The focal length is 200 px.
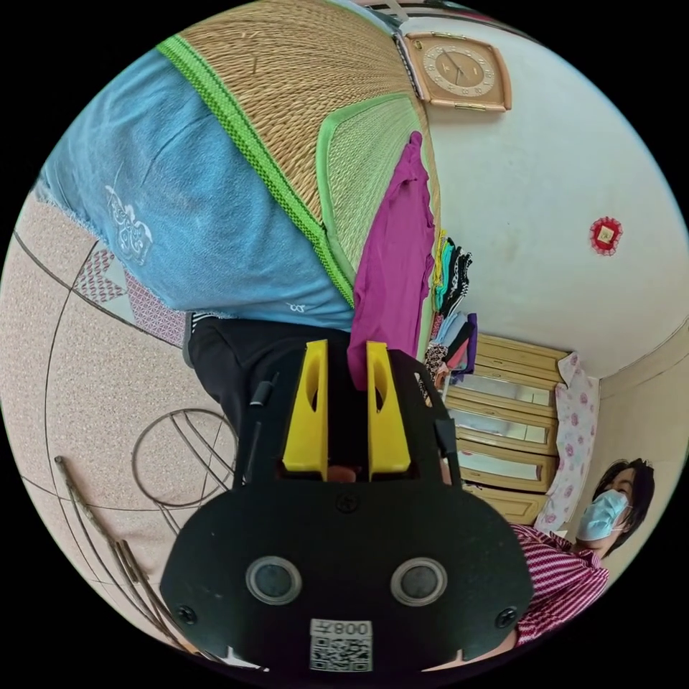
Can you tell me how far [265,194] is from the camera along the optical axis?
0.392 ft

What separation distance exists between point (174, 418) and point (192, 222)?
876 millimetres

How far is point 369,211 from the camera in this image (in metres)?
0.256

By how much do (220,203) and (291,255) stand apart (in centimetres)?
8.2

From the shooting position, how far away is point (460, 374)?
7.256 feet

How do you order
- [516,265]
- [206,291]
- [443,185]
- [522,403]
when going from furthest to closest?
[522,403], [516,265], [443,185], [206,291]

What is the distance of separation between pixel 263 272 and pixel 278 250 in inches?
1.30

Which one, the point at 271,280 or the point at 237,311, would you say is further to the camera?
the point at 237,311

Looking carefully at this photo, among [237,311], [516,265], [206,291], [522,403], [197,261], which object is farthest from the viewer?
[522,403]

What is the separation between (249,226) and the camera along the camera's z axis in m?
0.140

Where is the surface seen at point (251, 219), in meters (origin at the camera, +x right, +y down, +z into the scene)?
(-0.080, -0.109, 0.135)

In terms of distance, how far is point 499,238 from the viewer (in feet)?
3.831

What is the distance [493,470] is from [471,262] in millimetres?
2314

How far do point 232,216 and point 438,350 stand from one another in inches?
78.27

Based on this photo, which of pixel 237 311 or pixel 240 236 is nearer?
pixel 240 236

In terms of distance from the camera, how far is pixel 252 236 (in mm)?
149

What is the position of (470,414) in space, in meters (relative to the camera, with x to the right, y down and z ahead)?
(1.554, 0.797, 2.213)

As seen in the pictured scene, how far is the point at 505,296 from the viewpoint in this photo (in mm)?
1681

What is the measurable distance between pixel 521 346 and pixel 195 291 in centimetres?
319.4

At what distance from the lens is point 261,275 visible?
0.192 meters

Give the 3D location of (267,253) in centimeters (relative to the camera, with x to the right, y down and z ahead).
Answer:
(-7.6, -9.3, 16.9)

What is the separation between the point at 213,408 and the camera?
0.834 m
